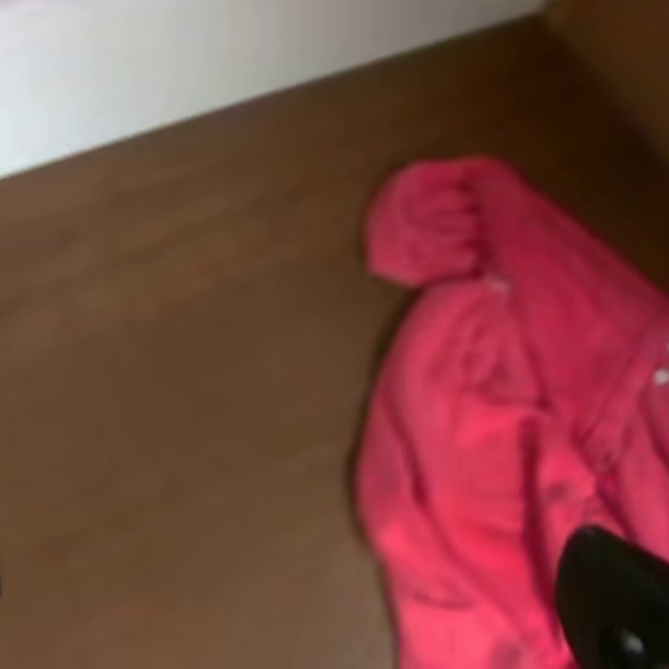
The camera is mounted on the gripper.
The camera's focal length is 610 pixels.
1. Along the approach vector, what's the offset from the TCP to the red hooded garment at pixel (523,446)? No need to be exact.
260 millimeters
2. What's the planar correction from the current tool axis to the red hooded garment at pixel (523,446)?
Right by 162 millimeters, down by 163 millimeters
